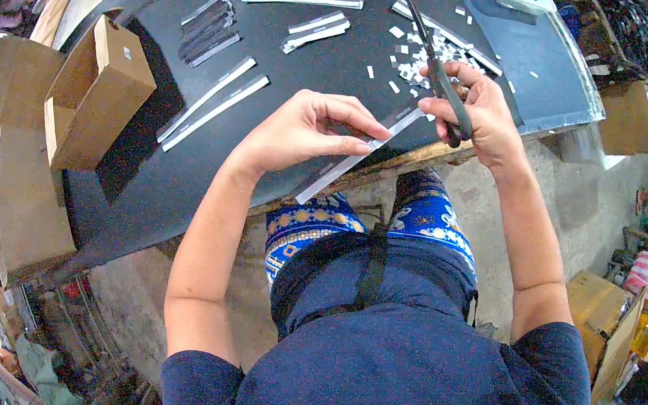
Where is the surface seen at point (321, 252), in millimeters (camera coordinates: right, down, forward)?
(-4, 80, 400)

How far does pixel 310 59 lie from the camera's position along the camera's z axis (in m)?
0.318

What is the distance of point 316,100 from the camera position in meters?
0.213

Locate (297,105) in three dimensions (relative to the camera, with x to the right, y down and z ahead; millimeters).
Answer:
(-24, -87, 210)

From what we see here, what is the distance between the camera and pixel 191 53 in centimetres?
32.8

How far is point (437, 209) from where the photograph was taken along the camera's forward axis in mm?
445

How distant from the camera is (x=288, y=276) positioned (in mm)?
397

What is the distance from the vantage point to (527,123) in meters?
0.292

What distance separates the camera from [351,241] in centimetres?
40.2

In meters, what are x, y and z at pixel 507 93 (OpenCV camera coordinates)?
(0.289, -0.177, 0.290)

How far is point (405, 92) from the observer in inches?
12.32

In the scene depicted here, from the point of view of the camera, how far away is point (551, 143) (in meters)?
0.967
